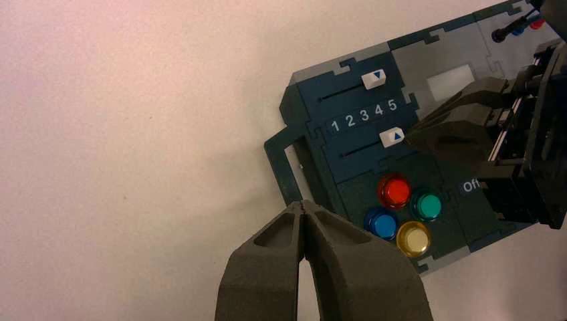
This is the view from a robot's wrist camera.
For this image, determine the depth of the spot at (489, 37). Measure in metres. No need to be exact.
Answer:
~0.29 metres.
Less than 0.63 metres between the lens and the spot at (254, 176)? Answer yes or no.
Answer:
Yes.
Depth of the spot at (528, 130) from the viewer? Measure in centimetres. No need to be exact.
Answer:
~17 centimetres.
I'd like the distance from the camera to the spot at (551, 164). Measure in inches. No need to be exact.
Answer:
~6 inches.
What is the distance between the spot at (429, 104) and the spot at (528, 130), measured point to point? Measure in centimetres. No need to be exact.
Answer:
~12 centimetres.
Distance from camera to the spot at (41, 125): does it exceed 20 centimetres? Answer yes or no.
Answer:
Yes.
